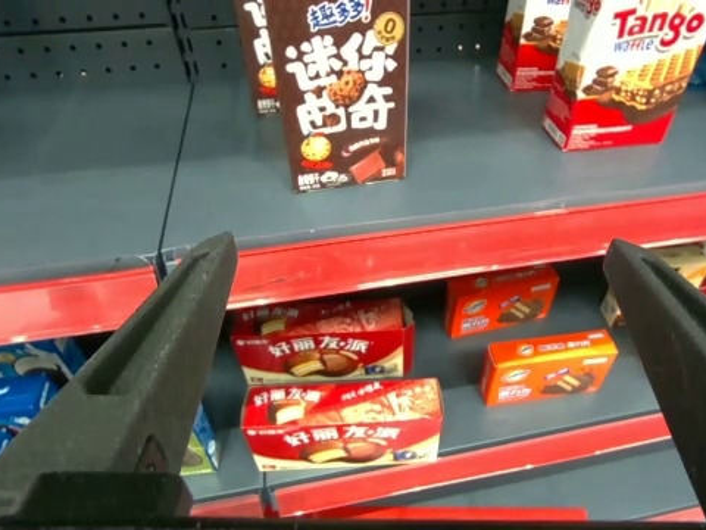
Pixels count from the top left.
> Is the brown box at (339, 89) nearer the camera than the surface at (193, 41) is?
yes
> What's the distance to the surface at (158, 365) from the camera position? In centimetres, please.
8.5 cm from the camera.
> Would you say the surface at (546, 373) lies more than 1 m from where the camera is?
no
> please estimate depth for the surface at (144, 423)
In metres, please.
0.079 m or so.
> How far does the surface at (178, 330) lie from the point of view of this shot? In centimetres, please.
I'd estimate 9.3 cm.
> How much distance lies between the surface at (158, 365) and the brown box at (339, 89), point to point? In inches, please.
About 11.4 in apart.
